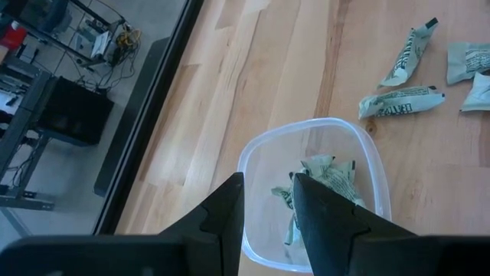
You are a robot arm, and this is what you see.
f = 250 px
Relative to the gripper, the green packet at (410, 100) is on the right.
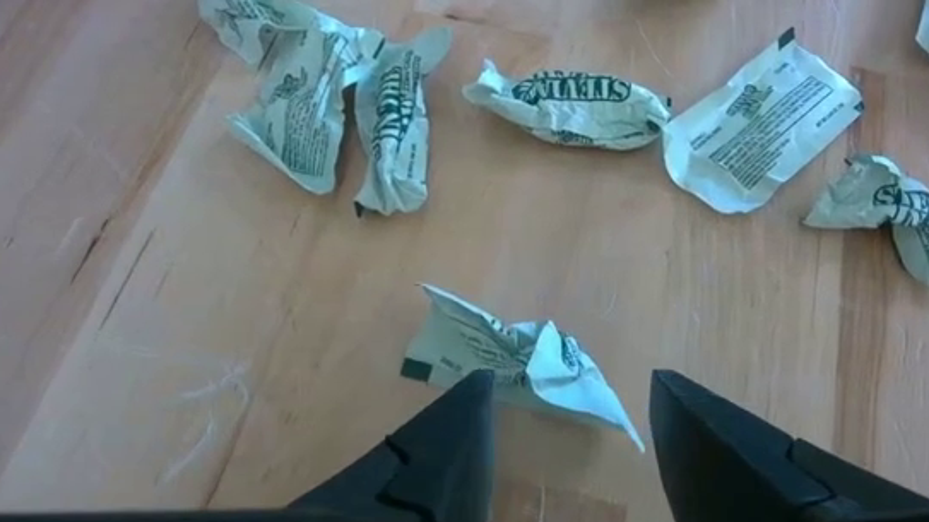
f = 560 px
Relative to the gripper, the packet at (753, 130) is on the right.
